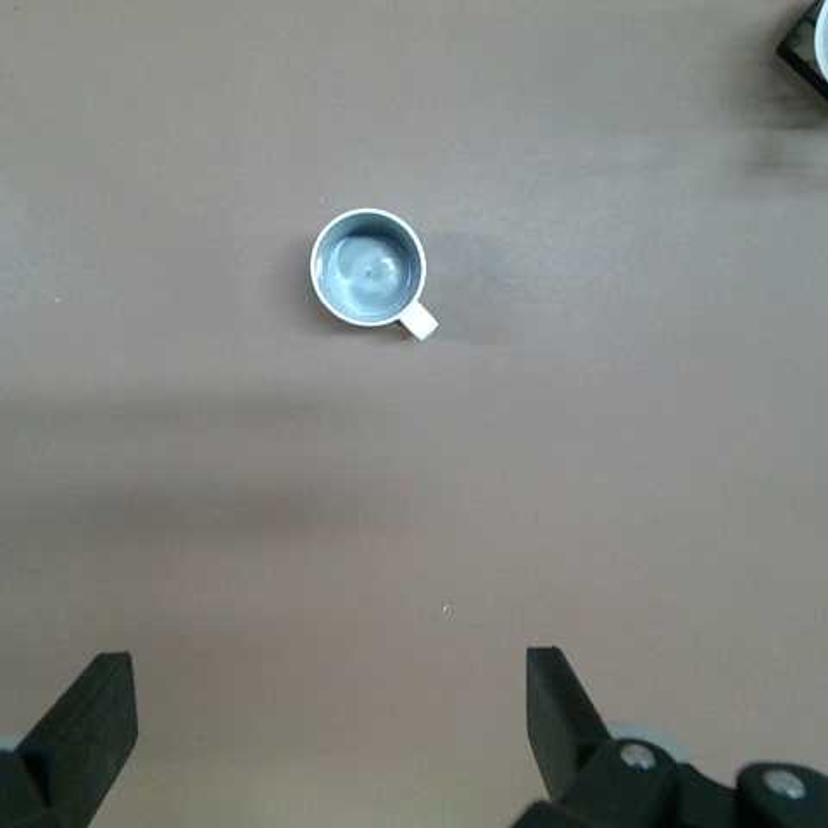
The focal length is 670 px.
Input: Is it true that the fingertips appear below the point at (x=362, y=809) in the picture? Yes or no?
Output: No.
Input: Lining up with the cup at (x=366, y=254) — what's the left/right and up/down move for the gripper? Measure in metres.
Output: Right by 0.006 m, up by 0.148 m.
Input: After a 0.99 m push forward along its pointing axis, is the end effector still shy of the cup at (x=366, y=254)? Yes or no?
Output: No.
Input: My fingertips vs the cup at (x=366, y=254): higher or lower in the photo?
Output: Lower.
